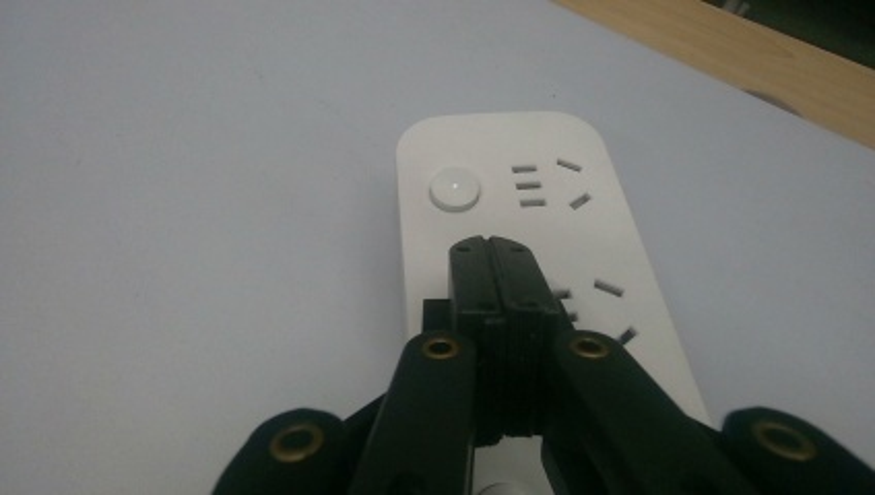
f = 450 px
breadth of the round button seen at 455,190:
1.4 cm
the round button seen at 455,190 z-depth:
12.5 cm
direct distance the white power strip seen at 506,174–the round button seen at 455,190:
1.7 cm
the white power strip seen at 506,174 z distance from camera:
13.0 cm
